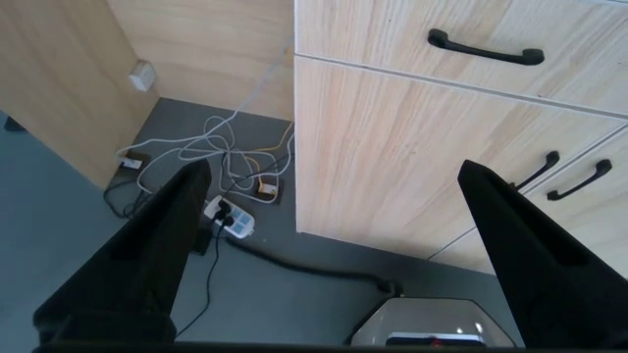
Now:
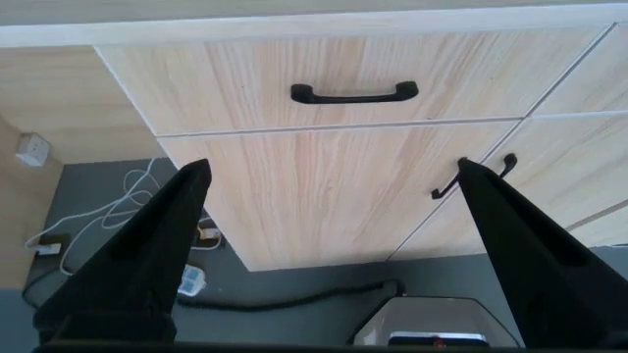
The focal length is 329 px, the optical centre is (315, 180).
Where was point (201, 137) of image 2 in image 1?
[331, 64]
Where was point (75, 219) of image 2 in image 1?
[158, 144]
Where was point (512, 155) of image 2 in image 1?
[608, 162]
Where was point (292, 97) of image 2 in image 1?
[428, 39]
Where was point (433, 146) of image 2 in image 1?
[529, 130]
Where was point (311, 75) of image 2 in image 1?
[452, 22]
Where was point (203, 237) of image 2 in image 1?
[261, 191]
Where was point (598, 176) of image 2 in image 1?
out of view
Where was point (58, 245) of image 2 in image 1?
[139, 162]
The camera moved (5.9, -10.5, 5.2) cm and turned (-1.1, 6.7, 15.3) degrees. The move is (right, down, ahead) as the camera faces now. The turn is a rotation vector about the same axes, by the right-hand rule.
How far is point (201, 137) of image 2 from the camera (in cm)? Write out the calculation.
Same point in image 1: (331, 64)
Lens distortion: small
Corrected for the turn = (331, 64) rotated by (1.1, -6.7, -15.3) degrees = (260, 61)
Shift in y = 61 - 137 = -76 px
Pixels from centre = 61 - 180 = -119 px
Depth = (focal length * move down - pixels from centre * move ahead) / shift = (329 * (-10.5) - (-119) * 5.2) / (-76) = (-3454.5 - (-618.8)) / (-76) = -2835.7 / (-76) = 37.3 cm
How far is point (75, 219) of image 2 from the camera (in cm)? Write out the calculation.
Same point in image 1: (158, 144)
Lens distortion: small
Corrected for the turn = (158, 144) rotated by (1.1, -6.7, -15.3) degrees = (103, 186)
Shift in y = 186 - 219 = -33 px
Pixels from centre = 186 - 180 = 6 px
Depth = (focal length * move down - pixels from centre * move ahead) / shift = (329 * (-10.5) - 6 * 5.2) / (-33) = (-3454.5 - 31.2) / (-33) = -3485.7 / (-33) = 105.6 cm
